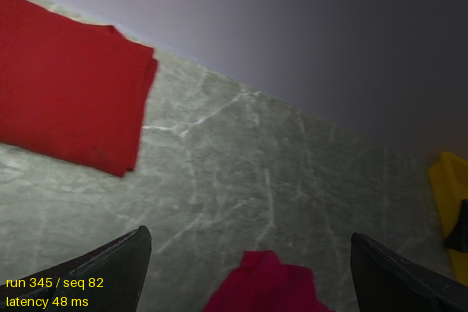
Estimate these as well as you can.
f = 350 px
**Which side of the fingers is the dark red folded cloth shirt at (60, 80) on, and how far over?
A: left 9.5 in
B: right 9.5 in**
A: left 9.5 in

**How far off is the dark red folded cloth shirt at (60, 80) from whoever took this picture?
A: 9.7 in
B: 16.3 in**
B: 16.3 in

